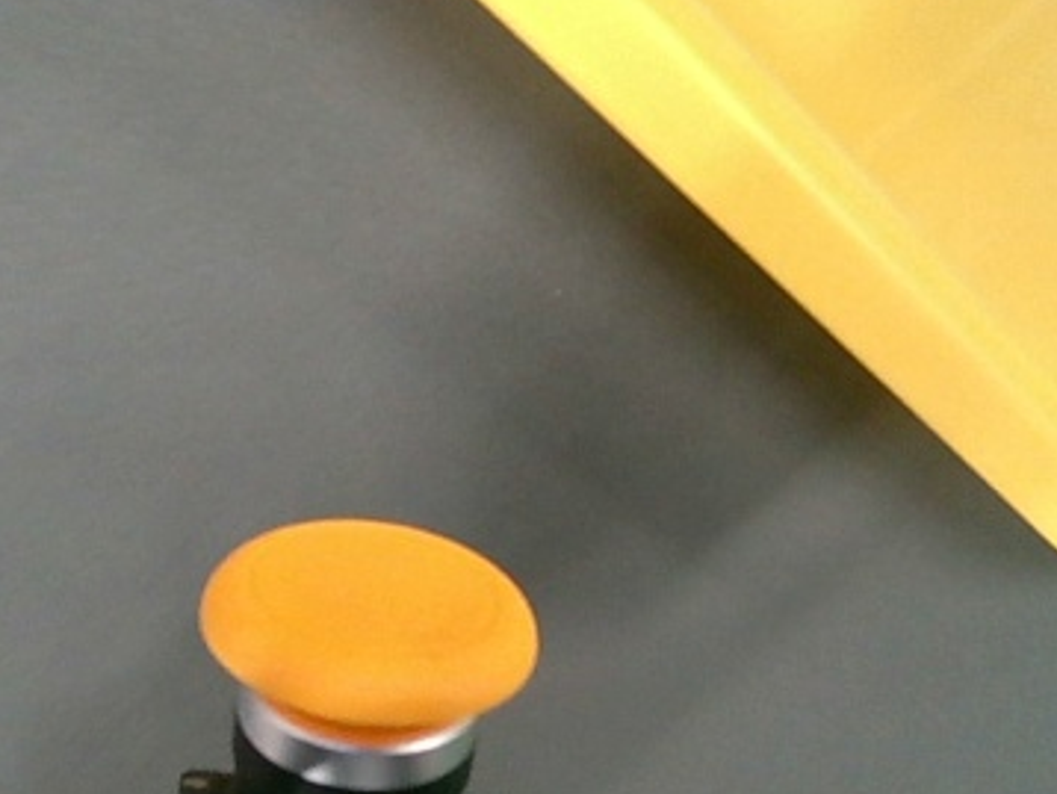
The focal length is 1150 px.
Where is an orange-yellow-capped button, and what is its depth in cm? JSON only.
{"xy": [361, 624], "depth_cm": 13.1}
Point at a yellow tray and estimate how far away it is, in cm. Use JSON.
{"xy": [966, 36], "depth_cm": 19.5}
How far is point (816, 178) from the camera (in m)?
0.175
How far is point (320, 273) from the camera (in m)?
0.205
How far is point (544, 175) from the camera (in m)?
0.201
